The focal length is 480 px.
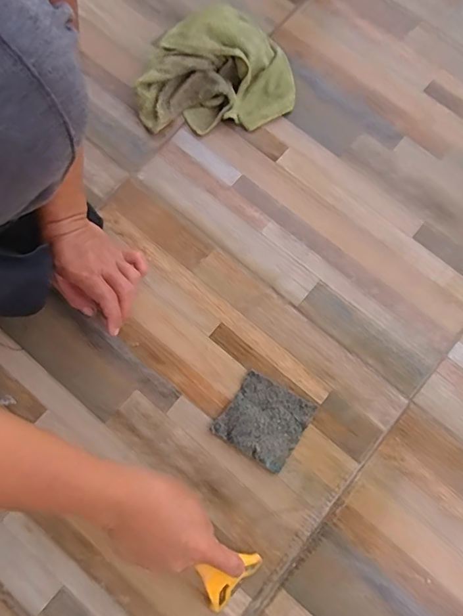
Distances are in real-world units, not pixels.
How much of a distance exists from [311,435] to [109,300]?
0.805ft

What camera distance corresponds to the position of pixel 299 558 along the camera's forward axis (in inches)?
18.45

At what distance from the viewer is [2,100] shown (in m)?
0.21

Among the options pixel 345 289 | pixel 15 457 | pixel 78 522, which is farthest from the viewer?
pixel 345 289

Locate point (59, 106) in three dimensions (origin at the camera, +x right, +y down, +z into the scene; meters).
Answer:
(-0.084, -0.099, 0.235)

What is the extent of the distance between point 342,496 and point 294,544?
0.217 feet

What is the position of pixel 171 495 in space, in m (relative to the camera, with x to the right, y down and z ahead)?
(-0.049, 0.151, 0.389)

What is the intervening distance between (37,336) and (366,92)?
48.9 centimetres

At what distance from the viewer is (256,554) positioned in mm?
460

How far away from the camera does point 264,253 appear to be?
0.54 metres

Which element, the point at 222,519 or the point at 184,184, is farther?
the point at 184,184

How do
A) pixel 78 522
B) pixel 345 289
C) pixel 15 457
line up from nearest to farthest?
pixel 15 457 → pixel 78 522 → pixel 345 289

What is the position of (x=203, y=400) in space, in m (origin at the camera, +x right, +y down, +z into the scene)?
(-0.029, 0.097, 0.501)

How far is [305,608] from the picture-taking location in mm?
459

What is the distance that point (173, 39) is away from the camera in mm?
553

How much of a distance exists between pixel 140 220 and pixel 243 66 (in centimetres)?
22.1

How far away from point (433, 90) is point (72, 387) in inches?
21.69

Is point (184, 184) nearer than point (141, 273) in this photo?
No

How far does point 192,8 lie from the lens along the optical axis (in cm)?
61.9

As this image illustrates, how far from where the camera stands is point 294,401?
1.629 ft

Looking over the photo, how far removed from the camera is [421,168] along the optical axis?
0.57 m

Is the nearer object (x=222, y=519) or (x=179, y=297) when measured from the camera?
(x=222, y=519)

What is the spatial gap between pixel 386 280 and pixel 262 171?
192 mm
